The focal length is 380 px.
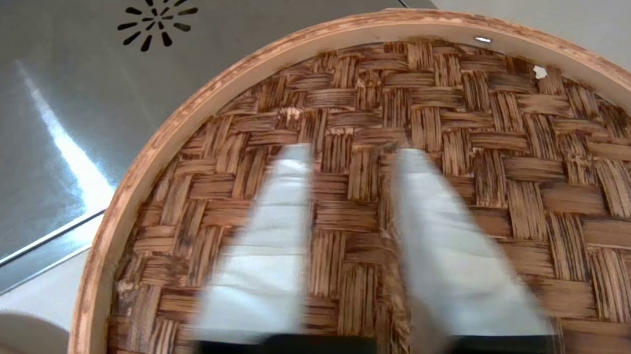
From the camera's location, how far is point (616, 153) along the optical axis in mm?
147

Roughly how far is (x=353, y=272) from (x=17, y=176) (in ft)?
0.94

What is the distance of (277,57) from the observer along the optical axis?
0.622ft

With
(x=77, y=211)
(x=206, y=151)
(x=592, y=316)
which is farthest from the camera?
(x=77, y=211)

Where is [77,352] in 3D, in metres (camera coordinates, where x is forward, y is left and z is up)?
(0.141, 0.089, -0.066)

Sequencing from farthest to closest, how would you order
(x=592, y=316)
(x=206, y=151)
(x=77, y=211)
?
1. (x=77, y=211)
2. (x=206, y=151)
3. (x=592, y=316)

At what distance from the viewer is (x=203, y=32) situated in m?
0.32

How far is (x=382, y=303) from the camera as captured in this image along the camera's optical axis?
0.442 feet

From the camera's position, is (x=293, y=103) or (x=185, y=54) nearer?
(x=293, y=103)

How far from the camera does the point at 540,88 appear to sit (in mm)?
165

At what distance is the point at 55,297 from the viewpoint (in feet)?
0.81

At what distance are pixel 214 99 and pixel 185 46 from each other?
16.6 cm

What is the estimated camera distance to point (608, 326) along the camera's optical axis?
0.12 metres

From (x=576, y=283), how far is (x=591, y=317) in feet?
0.04

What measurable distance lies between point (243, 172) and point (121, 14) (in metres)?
0.28

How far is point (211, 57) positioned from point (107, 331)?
0.23 metres

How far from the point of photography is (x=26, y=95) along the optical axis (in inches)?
12.74

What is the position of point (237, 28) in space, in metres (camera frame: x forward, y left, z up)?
(0.319, 0.066, 0.128)

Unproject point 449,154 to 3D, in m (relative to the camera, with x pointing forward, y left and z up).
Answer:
(0.157, -0.056, 0.010)

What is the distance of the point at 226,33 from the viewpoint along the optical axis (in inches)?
12.53

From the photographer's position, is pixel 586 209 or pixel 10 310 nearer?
pixel 586 209

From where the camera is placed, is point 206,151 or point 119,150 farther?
point 119,150

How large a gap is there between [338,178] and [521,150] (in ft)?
0.25
